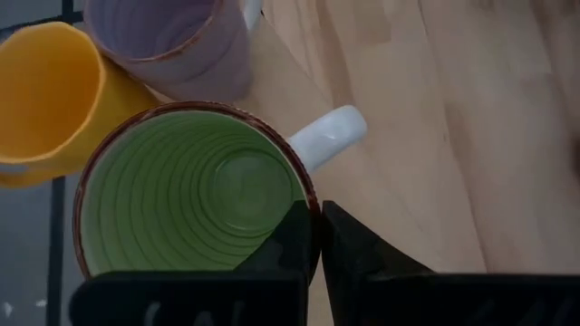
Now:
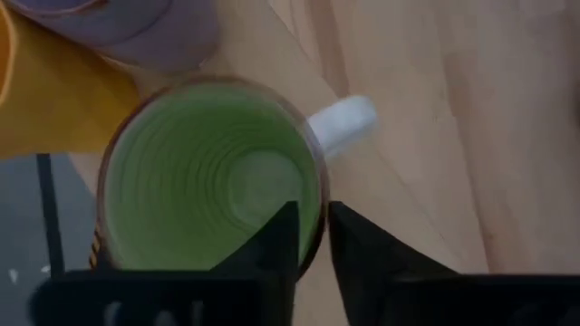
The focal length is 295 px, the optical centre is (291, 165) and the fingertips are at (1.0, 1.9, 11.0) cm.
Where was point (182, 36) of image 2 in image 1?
[225, 80]
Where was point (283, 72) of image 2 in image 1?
[303, 111]
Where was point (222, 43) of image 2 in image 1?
[253, 86]
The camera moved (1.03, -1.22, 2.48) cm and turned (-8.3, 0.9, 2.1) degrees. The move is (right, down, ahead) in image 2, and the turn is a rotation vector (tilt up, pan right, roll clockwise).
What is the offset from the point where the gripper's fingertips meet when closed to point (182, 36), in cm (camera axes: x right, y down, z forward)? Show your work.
Match in image 1: (225, 80)
Lens distortion: small
With the camera's turn undone = (225, 80) rotated by (8.3, -0.9, -2.1) degrees = (212, 34)
Disparity in x = 212 - 182 = 30 px
Pixels from centre = 212 - 291 = -79 px
Depth = (focal length * move right - pixels from centre * move ahead) / disparity = (295 * 1.03 - (-79) * 2.48) / 30 = (303.85 - (-195.92)) / 30 = 499.77 / 30 = 16.7 cm
Right of the camera ≈ -6.3 cm
Down from the camera ≈ -7.4 cm
From the fingertips = (right, down, depth) - fingertips = (-6.3, -7.4, 16.7) - (1.0, 1.9, 11.0) = (-7.3, -9.3, 5.7) cm
Would the fingertips close on that exact spot? no
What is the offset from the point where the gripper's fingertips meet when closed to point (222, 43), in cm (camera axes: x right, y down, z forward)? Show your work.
Match in image 1: (253, 86)
Lens distortion: small
With the camera's turn undone = (253, 86) rotated by (8.3, -0.9, -2.1) degrees = (242, 39)
Disparity in x = 242 - 222 = 20 px
Pixels from centre = 242 - 291 = -49 px
Depth = (focal length * move right - pixels from centre * move ahead) / disparity = (295 * 1.03 - (-49) * 2.48) / 20 = (303.85 - (-121.52)) / 20 = 425.37 / 20 = 21.3 cm
Right of the camera = (x - centre x) * depth / focal length = (222 - 291) * 21.3 / 295 = -5.0 cm
Down from the camera = (y - centre y) * depth / focal length = (43 - 165) * 21.3 / 295 = -8.8 cm
From the fingertips = (right, down, depth) - fingertips = (-5.0, -8.8, 21.3) - (1.0, 1.9, 11.0) = (-6.0, -10.7, 10.3) cm
Would the fingertips close on that exact spot? no
